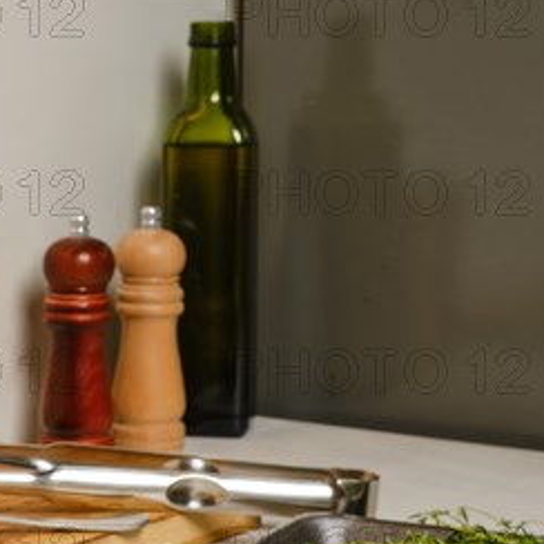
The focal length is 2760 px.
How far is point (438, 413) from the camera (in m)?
1.82
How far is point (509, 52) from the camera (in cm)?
175.1
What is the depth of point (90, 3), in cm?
175.4
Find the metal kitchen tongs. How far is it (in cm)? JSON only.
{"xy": [56, 467], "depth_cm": 146.3}
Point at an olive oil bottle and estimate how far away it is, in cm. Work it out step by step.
Location: (212, 237)
Edge pixels: (208, 23), (221, 433)
Span in the image = sqrt((221 - 208)^2 + (433 - 23)^2) = 410 px
True span ≈ 26.0 cm
Distance = focal length * true span / span in the image = 2760 * 26.0 / 410 = 175.0 cm
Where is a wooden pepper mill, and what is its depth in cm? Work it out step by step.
Location: (150, 340)
Edge pixels: (148, 449), (150, 208)
Span in the image = sqrt((150 - 148)^2 + (449 - 208)^2) = 241 px
True span ≈ 14.7 cm
Distance = focal length * true span / span in the image = 2760 * 14.7 / 241 = 168.3 cm
